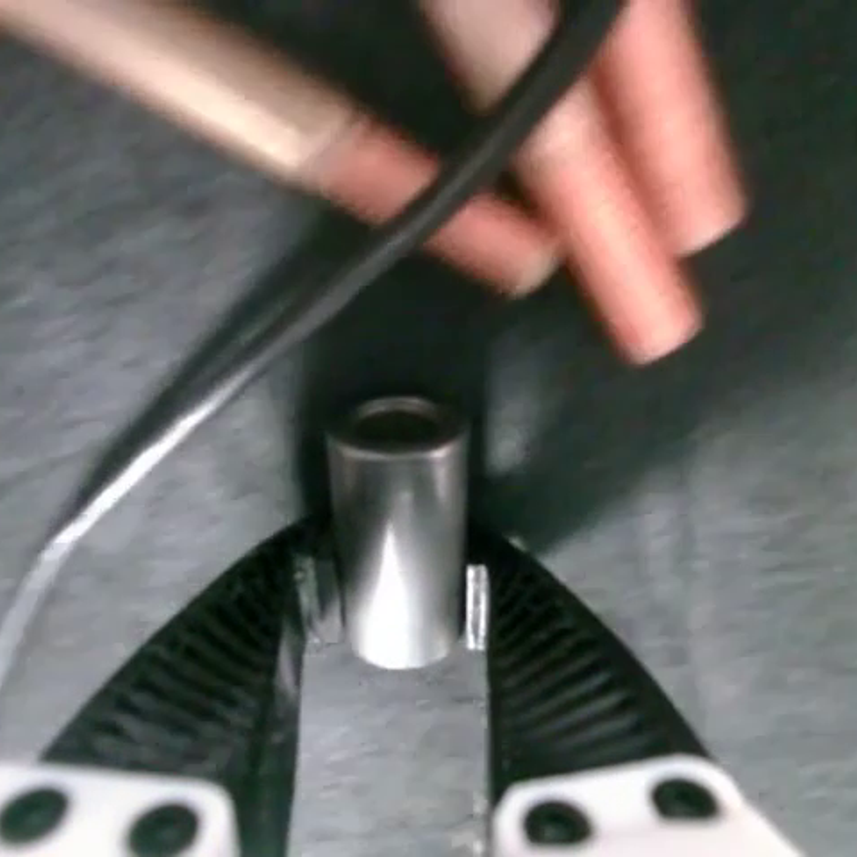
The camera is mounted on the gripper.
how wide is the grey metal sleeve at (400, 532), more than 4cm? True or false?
False.
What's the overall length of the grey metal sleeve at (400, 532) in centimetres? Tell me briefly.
About 4.0cm.
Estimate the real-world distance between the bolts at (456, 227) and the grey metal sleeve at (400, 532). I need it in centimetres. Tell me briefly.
Looks like 4.1cm.
